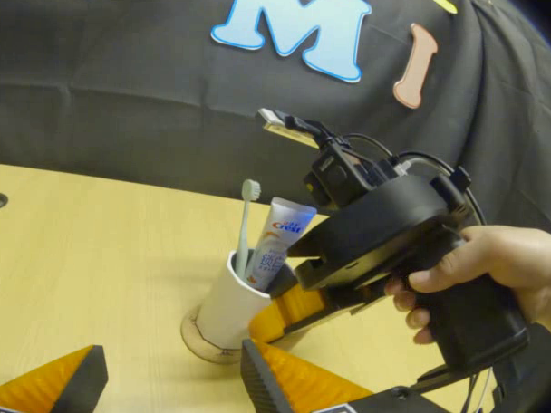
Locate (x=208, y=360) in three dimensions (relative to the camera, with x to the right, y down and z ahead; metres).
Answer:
(-0.066, 0.209, 0.297)

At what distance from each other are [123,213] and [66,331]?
1.040ft

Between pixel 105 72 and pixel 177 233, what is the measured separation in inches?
18.86

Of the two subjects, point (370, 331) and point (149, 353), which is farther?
point (370, 331)

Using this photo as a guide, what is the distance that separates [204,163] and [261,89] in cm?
28.6

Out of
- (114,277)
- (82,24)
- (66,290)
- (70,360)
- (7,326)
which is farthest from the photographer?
(82,24)

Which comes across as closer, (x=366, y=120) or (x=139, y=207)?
(x=139, y=207)

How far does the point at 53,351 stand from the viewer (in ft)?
0.675

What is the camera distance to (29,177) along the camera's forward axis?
470mm

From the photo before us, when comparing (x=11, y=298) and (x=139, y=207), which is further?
(x=139, y=207)

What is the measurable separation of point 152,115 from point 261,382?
0.715 m

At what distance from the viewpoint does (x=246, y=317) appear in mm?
280

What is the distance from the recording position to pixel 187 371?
26.9 centimetres

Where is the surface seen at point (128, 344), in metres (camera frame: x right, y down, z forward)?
(-0.155, 0.182, 0.264)

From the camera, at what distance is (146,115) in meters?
0.645

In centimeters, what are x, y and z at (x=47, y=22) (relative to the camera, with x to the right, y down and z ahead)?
(-47.8, -54.0, 40.0)

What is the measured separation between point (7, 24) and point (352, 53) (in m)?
0.949

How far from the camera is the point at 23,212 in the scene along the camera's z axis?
1.225 ft

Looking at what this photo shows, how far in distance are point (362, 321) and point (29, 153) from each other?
0.906 meters

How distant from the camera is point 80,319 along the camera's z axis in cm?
26.4

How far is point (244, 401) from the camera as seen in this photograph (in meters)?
0.265

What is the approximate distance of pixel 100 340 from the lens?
0.824 feet

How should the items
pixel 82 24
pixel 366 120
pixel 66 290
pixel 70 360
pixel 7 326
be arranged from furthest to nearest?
1. pixel 366 120
2. pixel 82 24
3. pixel 66 290
4. pixel 7 326
5. pixel 70 360
